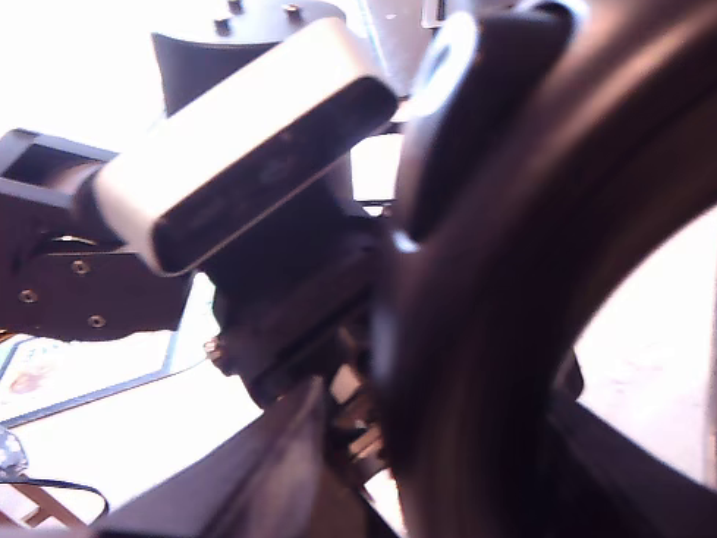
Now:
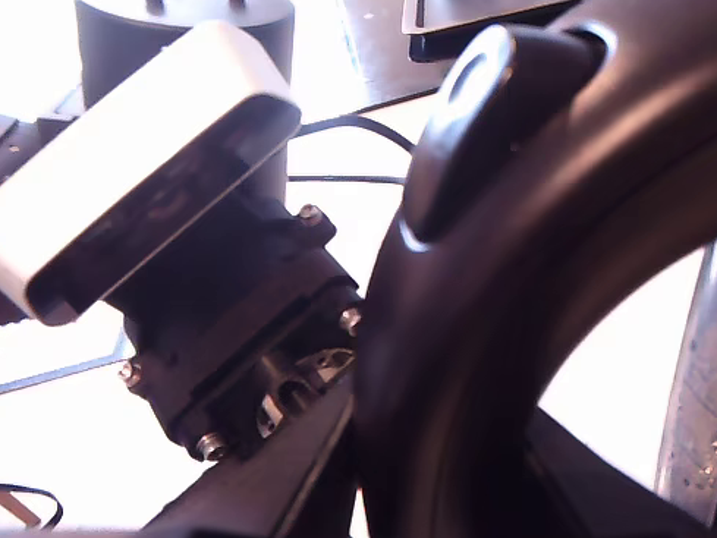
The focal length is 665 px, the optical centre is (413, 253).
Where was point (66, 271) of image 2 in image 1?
moved
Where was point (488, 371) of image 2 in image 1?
moved
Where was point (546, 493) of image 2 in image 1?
on the gripper
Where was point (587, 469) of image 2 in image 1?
on the gripper
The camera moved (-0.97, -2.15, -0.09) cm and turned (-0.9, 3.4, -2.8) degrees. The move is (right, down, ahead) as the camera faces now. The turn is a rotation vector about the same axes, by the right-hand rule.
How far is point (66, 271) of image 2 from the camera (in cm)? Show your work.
Match in image 1: it moved, so can't triangulate
Depth by eye ≈ 14.4 cm
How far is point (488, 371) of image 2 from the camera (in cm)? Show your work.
Match in image 1: it moved, so can't triangulate
Depth by eye ≈ 8.9 cm
